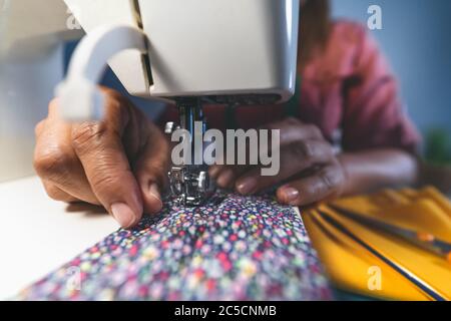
From the camera, the spot at (24,18) is more distant than the presser foot @ (190,186) by fifty millimetres.
The silver metal part @ (189,175) sits two hundred two millimetres from the camera.
Taking depth into account, the spot at (24,18) and the presser foot @ (190,186) are one hundred seventy-five millimetres apart.
Looking through the camera, the spot at (242,239) is about one hundred seventy-one millimetres away.
The estimated depth of the spot at (273,51) from the camera is one hundred sixty-two millimetres.
The spot at (228,76) appears at a camera distance of one hundred seventy-one millimetres.
